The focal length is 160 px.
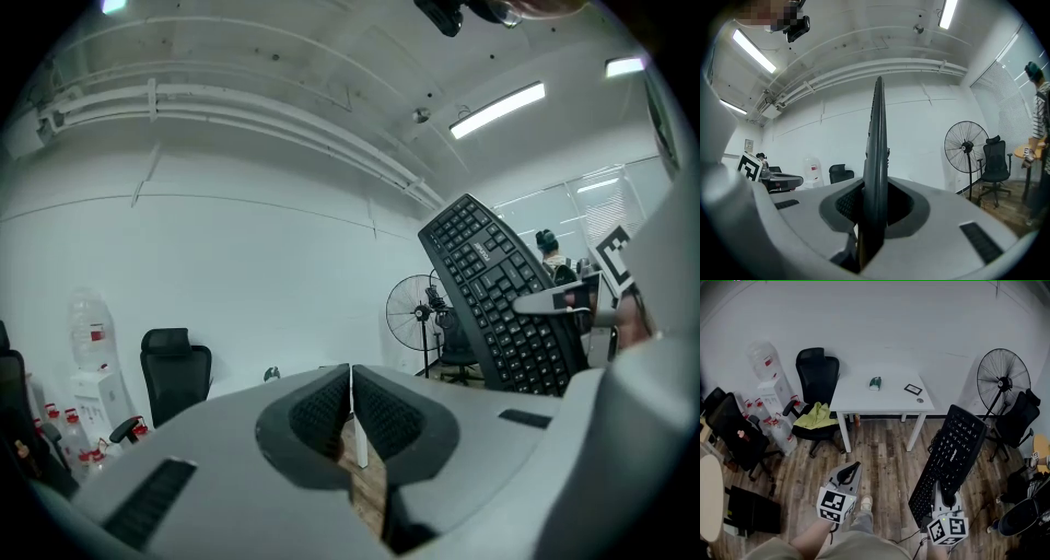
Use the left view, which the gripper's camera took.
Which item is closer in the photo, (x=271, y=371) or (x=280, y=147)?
(x=271, y=371)

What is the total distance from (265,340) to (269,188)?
1.26 m

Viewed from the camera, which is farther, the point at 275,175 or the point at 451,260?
the point at 275,175

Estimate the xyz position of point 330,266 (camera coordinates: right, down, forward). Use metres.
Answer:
(-0.168, -0.132, 1.508)

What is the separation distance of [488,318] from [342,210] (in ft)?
5.72

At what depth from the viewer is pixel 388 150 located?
1940mm

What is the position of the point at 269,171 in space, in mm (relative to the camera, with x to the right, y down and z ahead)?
(-742, -1026, 1291)

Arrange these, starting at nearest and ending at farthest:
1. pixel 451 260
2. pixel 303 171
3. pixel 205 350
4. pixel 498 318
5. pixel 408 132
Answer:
pixel 498 318, pixel 451 260, pixel 205 350, pixel 303 171, pixel 408 132

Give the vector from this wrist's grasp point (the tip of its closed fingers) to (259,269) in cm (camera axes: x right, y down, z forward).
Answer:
(-67.8, -13.5, 102.5)

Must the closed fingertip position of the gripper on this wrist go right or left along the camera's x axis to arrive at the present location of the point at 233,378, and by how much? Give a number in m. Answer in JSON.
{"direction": "left", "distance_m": 0.791}

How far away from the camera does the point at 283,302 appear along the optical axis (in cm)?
120.8

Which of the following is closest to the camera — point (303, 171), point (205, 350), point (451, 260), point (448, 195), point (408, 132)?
point (451, 260)

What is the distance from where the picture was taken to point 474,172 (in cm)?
187.2

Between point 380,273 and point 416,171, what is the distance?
195.4 centimetres

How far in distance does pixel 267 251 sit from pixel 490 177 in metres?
3.02

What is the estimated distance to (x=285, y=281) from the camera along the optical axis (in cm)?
124.3

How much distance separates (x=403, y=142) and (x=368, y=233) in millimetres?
1618

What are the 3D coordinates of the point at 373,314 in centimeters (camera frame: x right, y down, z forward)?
(25.8, 35.8, 171.0)

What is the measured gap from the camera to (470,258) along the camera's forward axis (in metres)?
0.26

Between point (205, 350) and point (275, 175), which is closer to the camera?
point (205, 350)

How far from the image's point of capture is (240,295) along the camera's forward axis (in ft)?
3.39

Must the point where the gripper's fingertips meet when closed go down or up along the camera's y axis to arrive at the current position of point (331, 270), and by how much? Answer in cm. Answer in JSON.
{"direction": "up", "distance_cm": 14.5}

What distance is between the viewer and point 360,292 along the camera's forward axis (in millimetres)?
1665

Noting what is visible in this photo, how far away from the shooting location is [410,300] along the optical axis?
1.64 m

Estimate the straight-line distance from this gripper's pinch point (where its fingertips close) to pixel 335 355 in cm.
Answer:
140.8

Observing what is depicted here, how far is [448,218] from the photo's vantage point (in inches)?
11.90

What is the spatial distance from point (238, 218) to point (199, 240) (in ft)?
1.10
